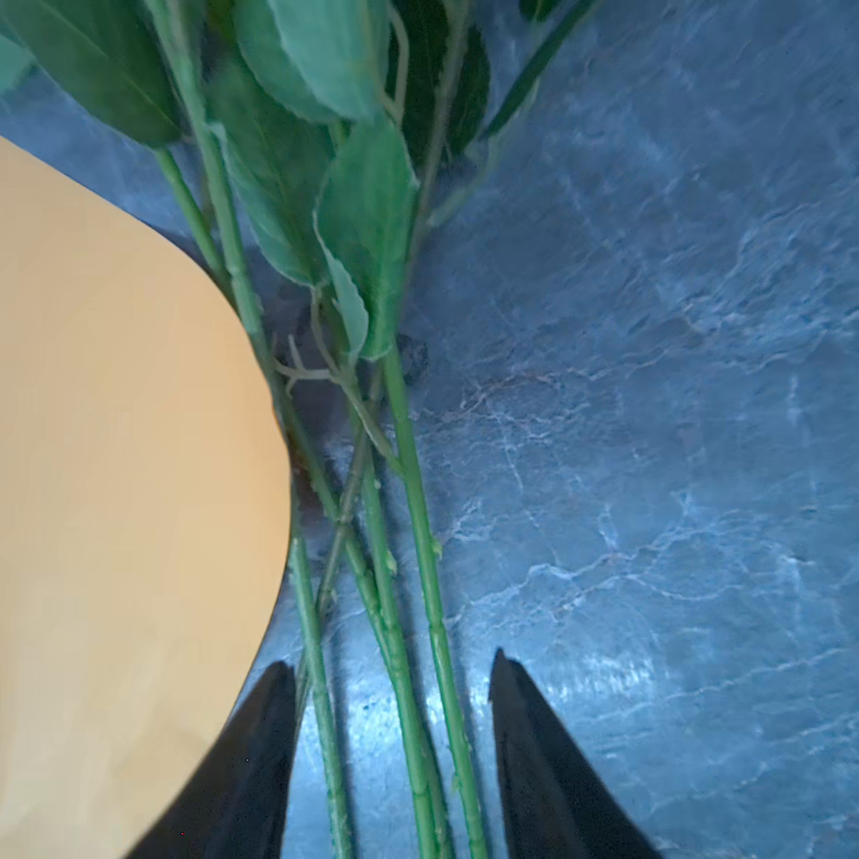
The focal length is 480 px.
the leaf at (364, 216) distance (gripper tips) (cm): 9.7
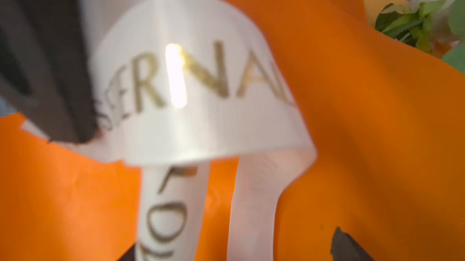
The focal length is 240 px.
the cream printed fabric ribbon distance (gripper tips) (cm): 7.5
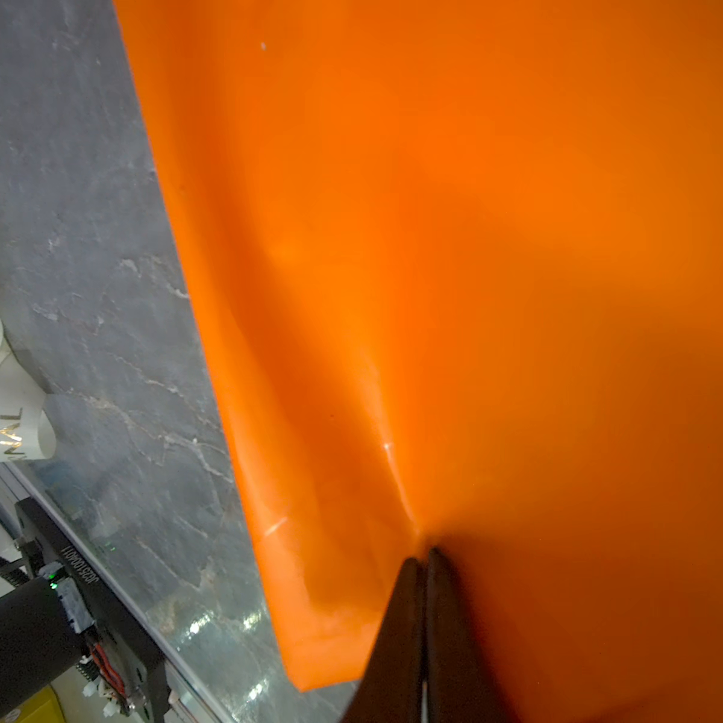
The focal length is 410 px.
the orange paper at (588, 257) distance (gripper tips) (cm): 7.6
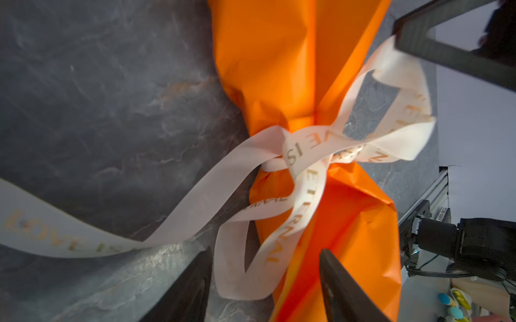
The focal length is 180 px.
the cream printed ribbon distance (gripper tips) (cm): 14.5
